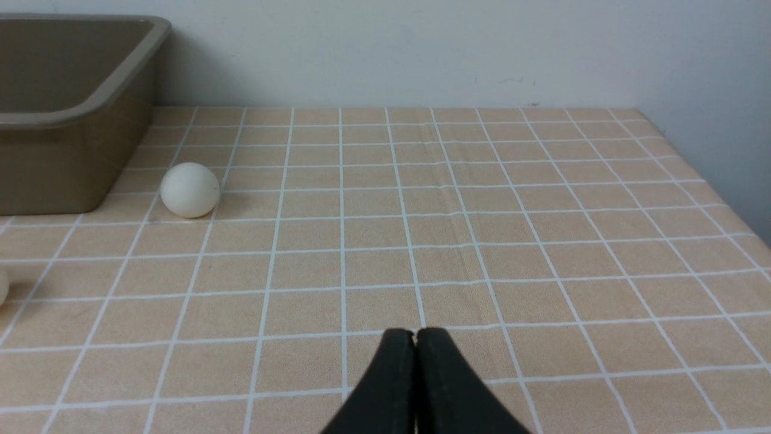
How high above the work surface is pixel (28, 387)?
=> about 0 millimetres
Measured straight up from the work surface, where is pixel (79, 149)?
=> about 62 millimetres
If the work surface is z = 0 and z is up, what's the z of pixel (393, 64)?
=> about 44 millimetres
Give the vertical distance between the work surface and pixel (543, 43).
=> about 67 millimetres
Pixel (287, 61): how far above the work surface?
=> about 46 millimetres
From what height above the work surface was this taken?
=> about 247 millimetres
